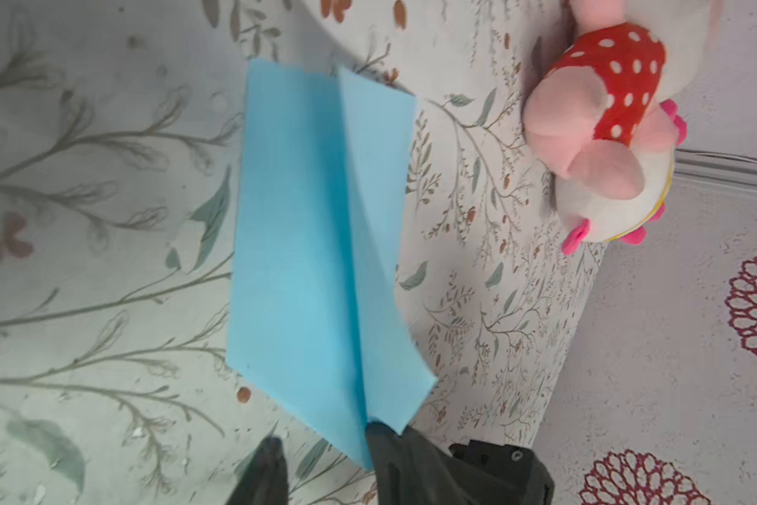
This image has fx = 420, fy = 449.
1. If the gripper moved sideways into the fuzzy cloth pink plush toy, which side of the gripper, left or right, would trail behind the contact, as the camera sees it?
left
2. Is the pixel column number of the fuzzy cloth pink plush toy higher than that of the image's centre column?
yes
